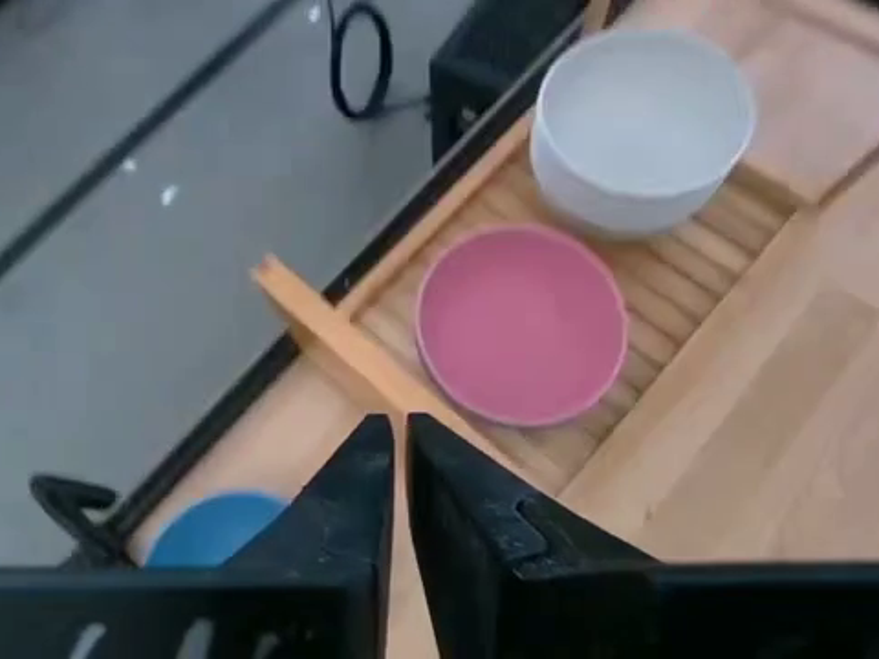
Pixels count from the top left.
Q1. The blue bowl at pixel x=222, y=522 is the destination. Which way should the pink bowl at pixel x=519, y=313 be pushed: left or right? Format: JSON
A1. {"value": "left"}

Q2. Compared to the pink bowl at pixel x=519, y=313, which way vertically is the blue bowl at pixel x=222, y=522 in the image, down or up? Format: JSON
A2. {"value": "down"}

